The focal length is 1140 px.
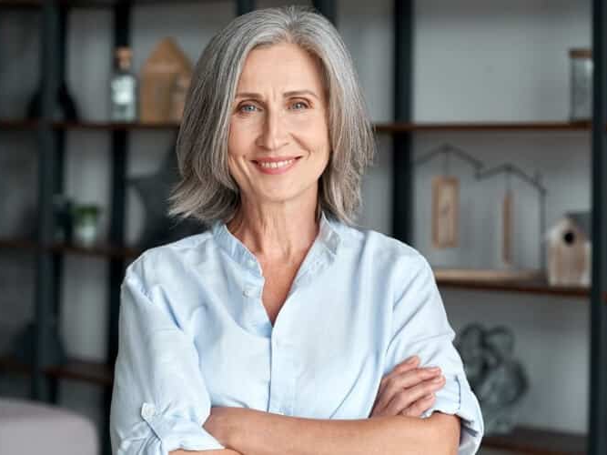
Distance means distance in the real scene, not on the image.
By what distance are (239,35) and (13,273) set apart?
11.4 ft

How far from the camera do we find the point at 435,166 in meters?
4.00

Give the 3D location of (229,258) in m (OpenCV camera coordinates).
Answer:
(-0.12, 0.05, 1.83)

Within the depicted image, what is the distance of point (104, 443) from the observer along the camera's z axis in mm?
4718

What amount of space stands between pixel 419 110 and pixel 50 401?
1.96 metres

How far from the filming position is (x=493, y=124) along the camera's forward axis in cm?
361

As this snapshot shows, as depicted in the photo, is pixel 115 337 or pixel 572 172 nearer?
pixel 572 172

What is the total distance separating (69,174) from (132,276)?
323 centimetres

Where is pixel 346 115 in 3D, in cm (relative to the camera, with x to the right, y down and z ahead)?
(7, -18, 178)

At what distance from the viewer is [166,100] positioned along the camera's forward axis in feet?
14.5

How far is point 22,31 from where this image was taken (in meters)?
4.91

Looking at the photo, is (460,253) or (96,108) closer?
(460,253)

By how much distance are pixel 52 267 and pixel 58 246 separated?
0.13m

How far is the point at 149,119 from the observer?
174 inches

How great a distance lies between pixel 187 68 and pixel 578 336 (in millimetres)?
1799

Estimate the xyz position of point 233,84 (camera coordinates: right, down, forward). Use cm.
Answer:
(-11, -22, 170)

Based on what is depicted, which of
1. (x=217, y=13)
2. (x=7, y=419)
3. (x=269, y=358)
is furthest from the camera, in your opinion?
(x=217, y=13)

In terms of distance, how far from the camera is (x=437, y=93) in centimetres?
400

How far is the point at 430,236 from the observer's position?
4024mm

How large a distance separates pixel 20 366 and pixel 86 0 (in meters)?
1.53

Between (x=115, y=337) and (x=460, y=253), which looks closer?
(x=460, y=253)

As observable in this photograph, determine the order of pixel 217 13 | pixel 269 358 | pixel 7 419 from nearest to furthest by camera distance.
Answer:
pixel 269 358, pixel 7 419, pixel 217 13

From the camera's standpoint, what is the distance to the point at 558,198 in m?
3.76
